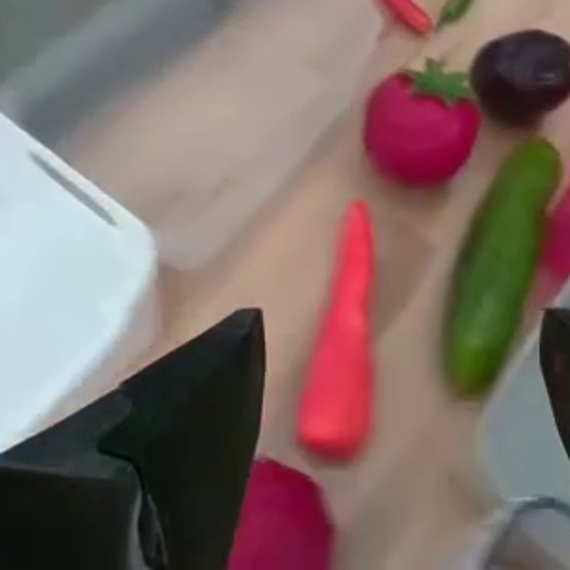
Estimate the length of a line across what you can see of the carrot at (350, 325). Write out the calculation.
Physical span ≈ 13.3 cm
Edges: (326, 459), (370, 217)
Apparent span = √((370 - 326)² + (459 - 217)²) = 246 px
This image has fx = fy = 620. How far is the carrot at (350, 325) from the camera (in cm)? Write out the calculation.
Depth = focal length · physical span / apparent span = 620 · 13.3 / 246 = 33.5 cm
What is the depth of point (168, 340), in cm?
32.8
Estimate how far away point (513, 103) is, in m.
0.382
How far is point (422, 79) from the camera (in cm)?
34.7
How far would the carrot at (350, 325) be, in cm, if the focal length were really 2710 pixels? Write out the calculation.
Depth = focal length · physical span / apparent span = 2710 · 13.3 / 246 = 146.5 cm
